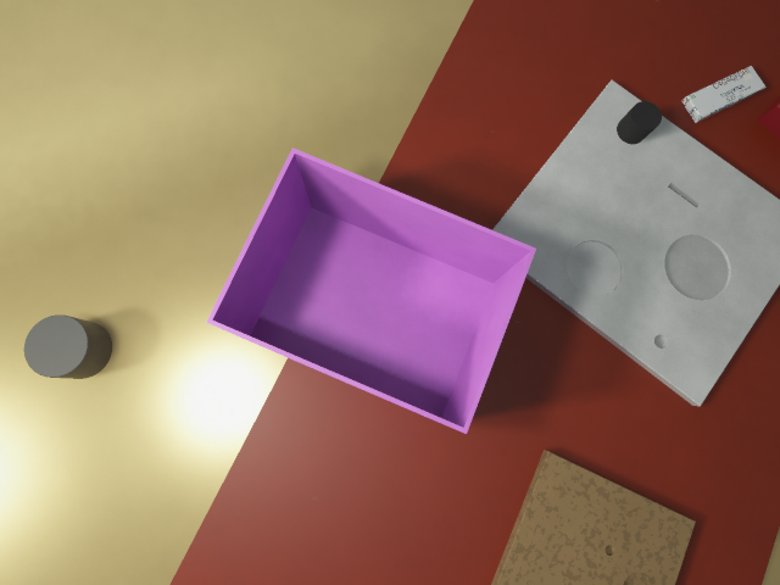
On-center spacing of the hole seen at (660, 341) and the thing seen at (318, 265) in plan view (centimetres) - 20 cm
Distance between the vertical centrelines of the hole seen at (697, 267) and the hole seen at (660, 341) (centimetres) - 6 cm
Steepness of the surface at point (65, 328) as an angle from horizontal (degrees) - 0 degrees
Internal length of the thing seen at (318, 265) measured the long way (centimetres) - 14 cm
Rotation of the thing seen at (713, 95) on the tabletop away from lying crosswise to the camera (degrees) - 27 degrees
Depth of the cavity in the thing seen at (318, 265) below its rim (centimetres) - 9 cm
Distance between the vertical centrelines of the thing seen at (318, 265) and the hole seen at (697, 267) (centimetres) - 23 cm
